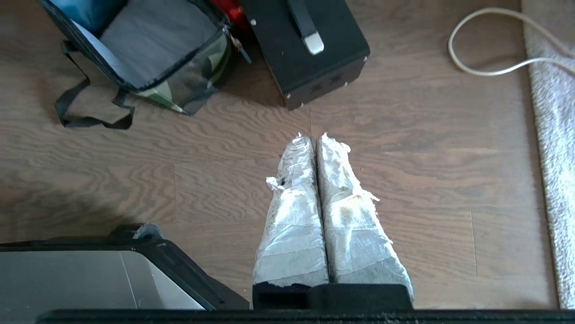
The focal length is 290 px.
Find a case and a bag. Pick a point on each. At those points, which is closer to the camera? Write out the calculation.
Case: at (314, 59), depth ≈ 48.9 cm
Bag: at (157, 41), depth ≈ 65.4 cm
Compare the depths: 48.9 < 65.4
Closer to the camera: case
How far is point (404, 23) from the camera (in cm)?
62.7
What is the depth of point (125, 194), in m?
0.641
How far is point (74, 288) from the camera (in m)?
0.373
